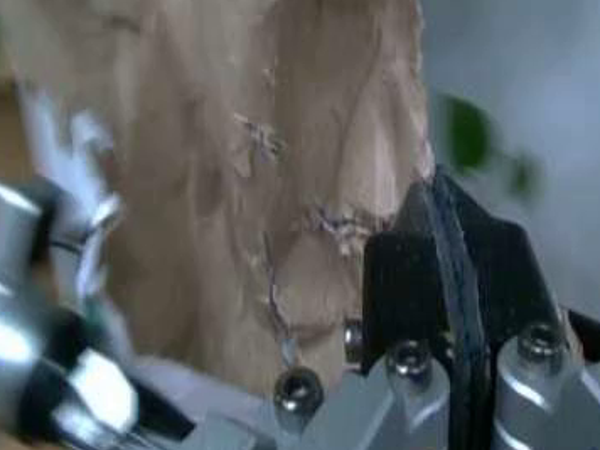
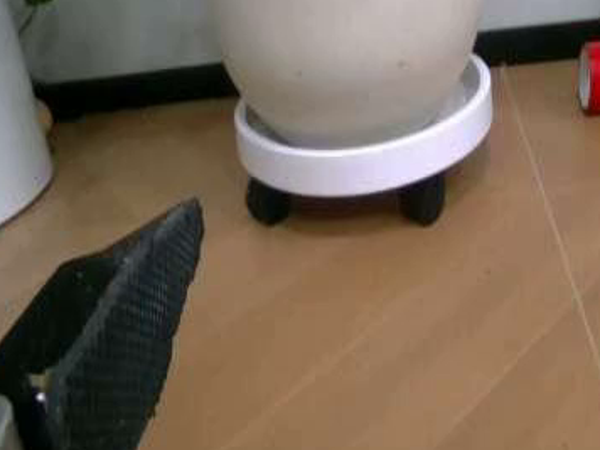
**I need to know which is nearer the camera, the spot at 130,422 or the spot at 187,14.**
the spot at 130,422

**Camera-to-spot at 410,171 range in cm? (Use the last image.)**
roughly 68.7 cm

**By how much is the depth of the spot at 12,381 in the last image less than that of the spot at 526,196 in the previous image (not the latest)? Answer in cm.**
83.4 cm

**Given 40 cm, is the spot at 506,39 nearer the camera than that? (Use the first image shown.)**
no

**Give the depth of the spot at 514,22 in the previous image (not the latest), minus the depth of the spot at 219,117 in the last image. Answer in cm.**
-34.3 cm

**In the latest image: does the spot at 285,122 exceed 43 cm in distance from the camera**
yes

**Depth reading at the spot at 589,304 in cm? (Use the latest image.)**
roughly 56.9 cm

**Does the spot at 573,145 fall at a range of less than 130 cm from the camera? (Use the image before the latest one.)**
yes

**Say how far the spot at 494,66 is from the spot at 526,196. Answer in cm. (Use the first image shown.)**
roughly 18.1 cm

